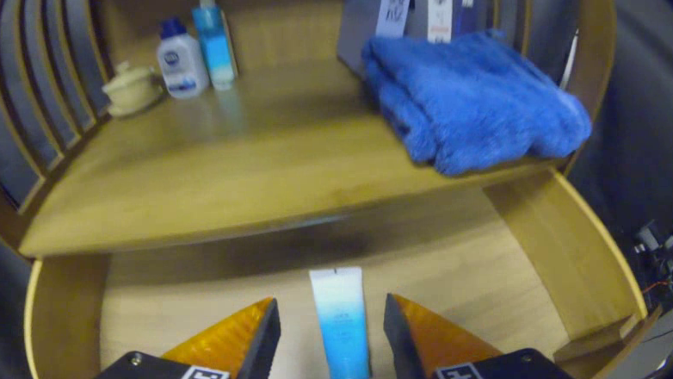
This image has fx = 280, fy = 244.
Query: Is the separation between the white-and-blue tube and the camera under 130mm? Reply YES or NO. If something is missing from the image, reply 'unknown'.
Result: NO
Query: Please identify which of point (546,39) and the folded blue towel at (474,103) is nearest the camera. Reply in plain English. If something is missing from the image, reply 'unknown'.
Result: Looking at point (546,39) and the folded blue towel at (474,103), the camera sits closer to the folded blue towel at (474,103).
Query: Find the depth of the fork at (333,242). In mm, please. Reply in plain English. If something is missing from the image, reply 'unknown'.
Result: unknown
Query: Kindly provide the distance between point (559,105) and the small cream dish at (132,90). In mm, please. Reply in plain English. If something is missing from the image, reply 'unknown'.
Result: The distance separating point (559,105) and the small cream dish at (132,90) is roughly 487mm.
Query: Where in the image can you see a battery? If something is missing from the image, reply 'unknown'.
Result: unknown
